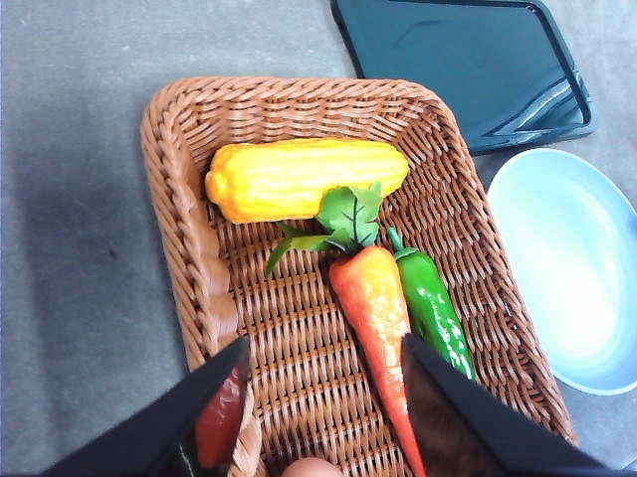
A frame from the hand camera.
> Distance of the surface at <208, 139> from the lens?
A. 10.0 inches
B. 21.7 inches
A. 10.0 inches
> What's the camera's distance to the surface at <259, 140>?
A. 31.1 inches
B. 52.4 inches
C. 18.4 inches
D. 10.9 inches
D. 10.9 inches
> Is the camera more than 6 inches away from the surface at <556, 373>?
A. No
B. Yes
B. Yes
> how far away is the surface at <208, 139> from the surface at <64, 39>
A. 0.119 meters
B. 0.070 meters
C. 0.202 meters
A. 0.119 meters
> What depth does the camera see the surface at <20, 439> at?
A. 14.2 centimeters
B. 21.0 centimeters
B. 21.0 centimeters
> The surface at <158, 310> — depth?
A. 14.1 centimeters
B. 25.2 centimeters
B. 25.2 centimeters
